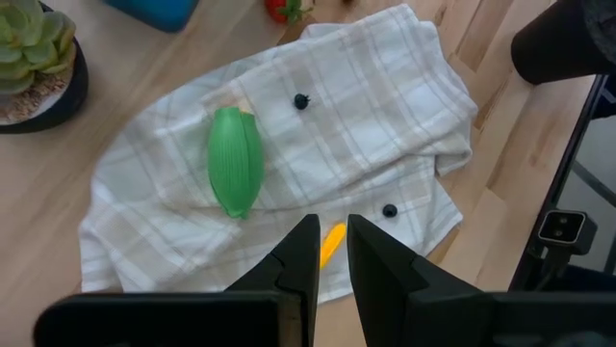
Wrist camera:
Depth estimate for the spot at pixel (165, 173), please. Answer in centimetres. Answer: about 26.3 cm
What's the camera depth reading for the spot at pixel (37, 106) in centimetres? Answer: about 20.8 cm
Give the depth of the spot at pixel (329, 128) relative to the camera. Answer in centimetres. Answer: about 31.7 cm
From the camera's point of view, is the spot at pixel (95, 73) or the spot at pixel (540, 253) farther away? Answer: the spot at pixel (540, 253)
